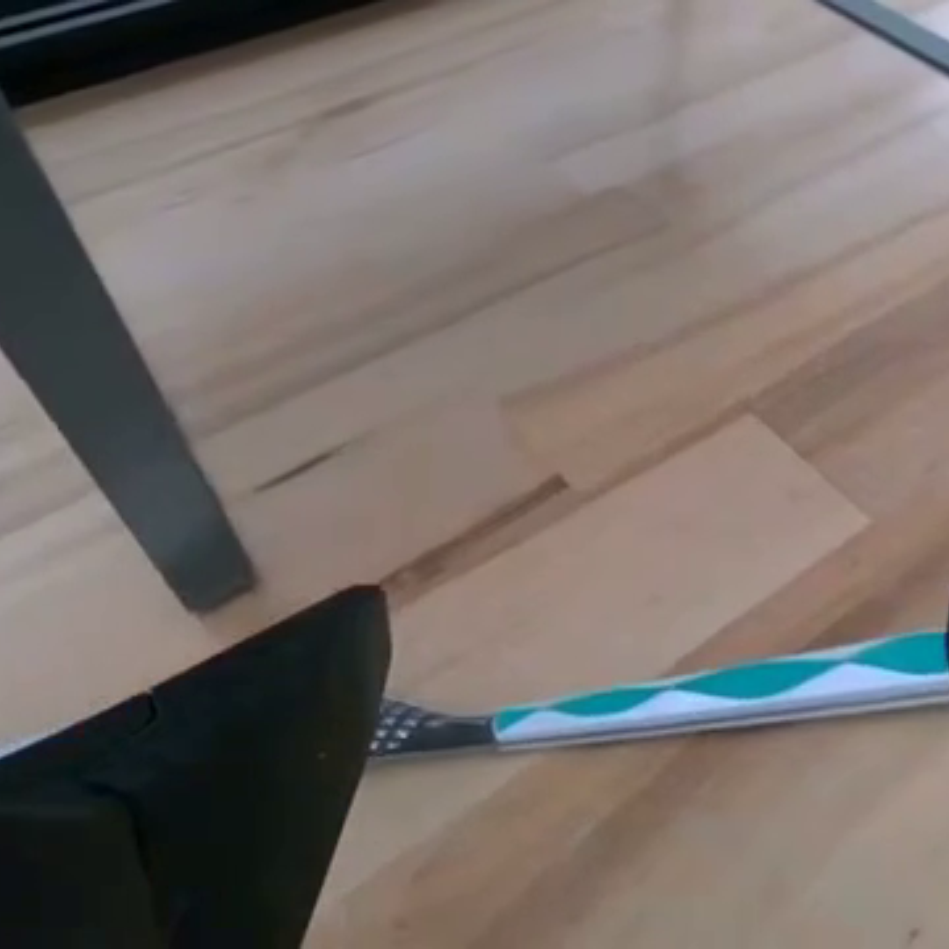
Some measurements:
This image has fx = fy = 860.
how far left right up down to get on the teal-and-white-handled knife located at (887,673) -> Shift it 1.8 in to the right and 1.5 in down.
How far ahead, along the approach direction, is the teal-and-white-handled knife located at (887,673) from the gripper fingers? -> It's 1.9 in.
